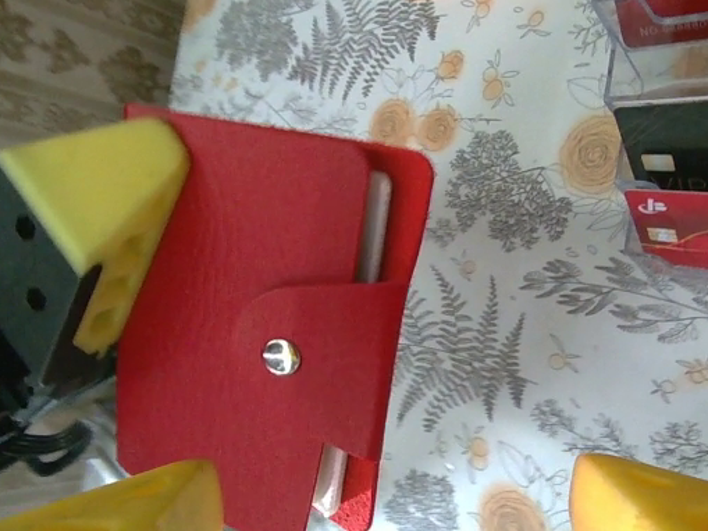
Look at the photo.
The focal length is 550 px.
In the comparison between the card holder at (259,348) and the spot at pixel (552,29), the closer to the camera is the card holder at (259,348).
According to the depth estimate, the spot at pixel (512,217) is 0.291 m from the camera.
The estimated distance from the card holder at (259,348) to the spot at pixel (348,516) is 0.052 m.
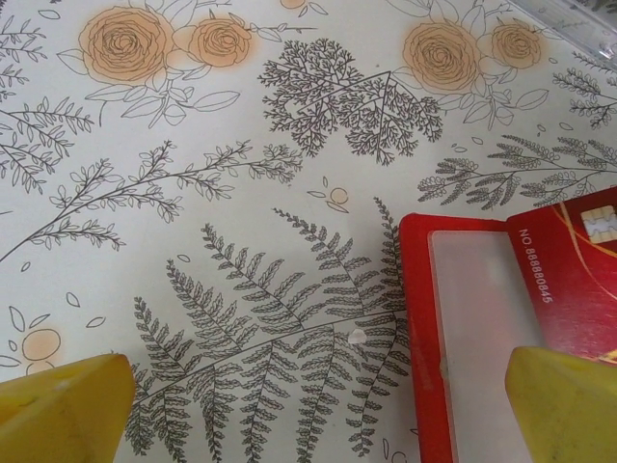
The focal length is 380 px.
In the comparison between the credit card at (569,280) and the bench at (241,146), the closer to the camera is the credit card.
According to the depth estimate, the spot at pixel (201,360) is 0.140 m from the camera.
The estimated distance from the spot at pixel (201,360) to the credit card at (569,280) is 0.132 m.
